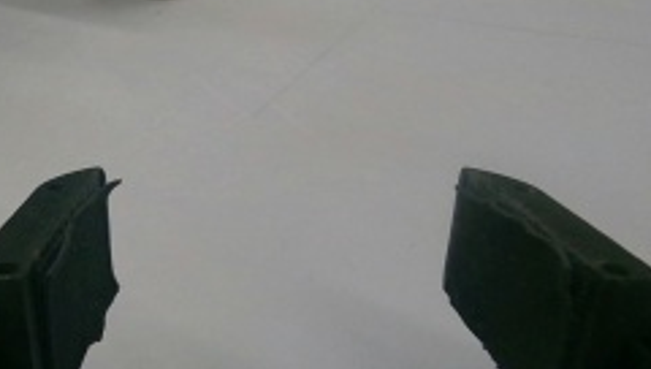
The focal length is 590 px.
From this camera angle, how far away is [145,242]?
0.189 metres

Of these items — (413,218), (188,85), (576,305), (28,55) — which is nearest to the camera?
(576,305)

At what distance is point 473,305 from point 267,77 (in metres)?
0.204

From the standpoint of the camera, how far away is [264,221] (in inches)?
7.87

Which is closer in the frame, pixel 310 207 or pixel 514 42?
pixel 310 207

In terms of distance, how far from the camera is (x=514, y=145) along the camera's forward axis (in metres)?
0.238

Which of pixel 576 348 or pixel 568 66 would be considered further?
pixel 568 66

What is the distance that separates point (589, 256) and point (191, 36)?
0.282 meters

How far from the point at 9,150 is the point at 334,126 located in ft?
0.452

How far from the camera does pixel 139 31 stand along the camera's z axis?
1.084 ft

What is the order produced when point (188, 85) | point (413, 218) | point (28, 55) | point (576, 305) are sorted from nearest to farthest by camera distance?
point (576, 305) → point (413, 218) → point (188, 85) → point (28, 55)

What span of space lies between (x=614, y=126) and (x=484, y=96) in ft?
0.163

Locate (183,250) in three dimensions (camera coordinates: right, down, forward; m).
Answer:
(-0.046, 0.022, 0.187)

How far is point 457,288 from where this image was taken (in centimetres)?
10.2

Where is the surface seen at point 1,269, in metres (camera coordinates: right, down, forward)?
(-0.039, 0.010, 0.066)

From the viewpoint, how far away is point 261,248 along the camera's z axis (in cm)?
18.9

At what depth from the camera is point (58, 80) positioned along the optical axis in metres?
0.283

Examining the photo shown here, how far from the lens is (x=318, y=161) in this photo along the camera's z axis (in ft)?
0.748

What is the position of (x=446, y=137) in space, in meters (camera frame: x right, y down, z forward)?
(0.046, -0.018, 0.242)

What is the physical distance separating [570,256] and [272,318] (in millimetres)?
104

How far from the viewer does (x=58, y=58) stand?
30.4cm

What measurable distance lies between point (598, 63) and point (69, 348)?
277 mm
